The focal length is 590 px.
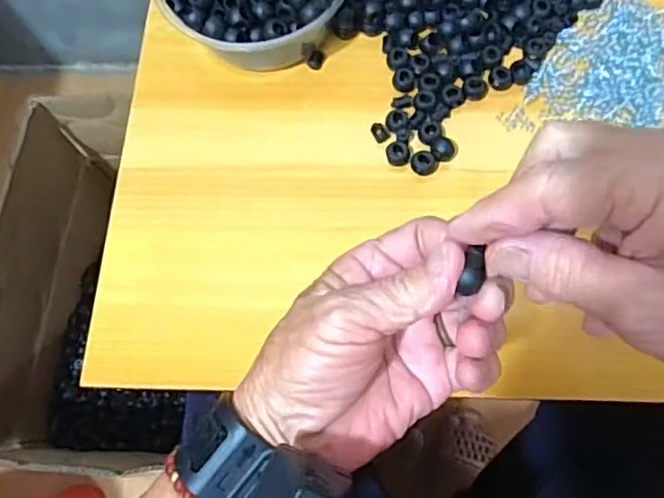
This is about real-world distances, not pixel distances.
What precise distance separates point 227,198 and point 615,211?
29.2 centimetres

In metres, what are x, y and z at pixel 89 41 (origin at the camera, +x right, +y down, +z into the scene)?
(-0.416, -0.359, 1.043)

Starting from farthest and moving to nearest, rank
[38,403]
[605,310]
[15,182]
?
1. [38,403]
2. [15,182]
3. [605,310]

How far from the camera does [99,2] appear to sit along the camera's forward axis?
0.918m

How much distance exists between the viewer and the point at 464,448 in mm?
808

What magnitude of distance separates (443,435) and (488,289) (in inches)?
24.78

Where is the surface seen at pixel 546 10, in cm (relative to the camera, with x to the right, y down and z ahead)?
(16.7, -18.5, 44.7)

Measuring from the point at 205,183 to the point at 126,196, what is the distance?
5.6cm

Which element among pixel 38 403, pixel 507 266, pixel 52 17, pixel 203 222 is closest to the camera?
pixel 507 266

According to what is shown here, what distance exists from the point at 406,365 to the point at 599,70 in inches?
11.21

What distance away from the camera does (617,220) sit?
189 millimetres

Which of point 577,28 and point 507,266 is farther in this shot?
point 577,28

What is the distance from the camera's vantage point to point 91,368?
0.399 metres

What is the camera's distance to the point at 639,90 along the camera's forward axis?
414 millimetres

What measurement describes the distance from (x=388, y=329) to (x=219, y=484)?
9.7cm

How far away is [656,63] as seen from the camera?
1.388 ft

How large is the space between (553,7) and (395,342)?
317 millimetres

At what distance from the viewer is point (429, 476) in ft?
2.592

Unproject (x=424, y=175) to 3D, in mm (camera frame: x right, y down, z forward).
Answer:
(67, -53, 420)

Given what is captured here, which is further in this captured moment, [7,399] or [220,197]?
[7,399]

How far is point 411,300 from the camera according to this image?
0.242m

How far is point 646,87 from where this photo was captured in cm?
41.4
